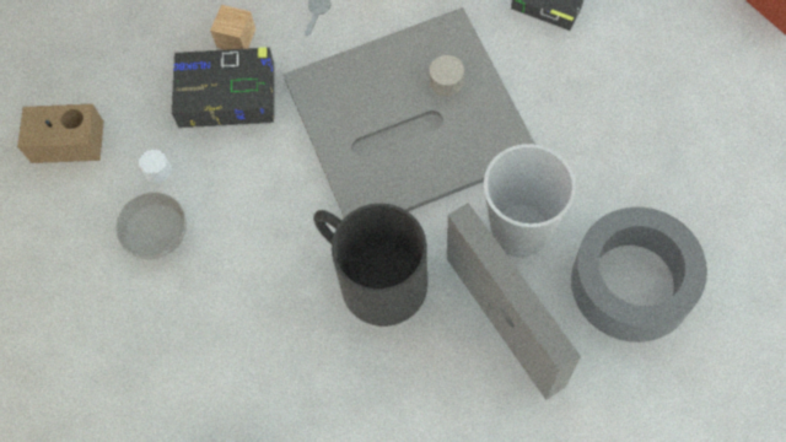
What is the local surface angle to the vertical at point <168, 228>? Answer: 90°.
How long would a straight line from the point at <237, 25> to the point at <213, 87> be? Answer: 3in.
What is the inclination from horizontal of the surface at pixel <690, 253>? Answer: 1°.
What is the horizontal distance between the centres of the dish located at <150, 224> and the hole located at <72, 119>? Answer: 5in.
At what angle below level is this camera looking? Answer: 67°.
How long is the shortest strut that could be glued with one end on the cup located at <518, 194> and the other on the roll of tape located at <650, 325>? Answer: 1in.
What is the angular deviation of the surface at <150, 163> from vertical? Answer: 90°.
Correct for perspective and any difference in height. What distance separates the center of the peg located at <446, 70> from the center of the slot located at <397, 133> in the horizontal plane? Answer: 3in.
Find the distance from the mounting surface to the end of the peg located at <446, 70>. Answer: 1in.
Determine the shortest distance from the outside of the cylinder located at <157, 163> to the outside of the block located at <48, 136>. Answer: 2in.
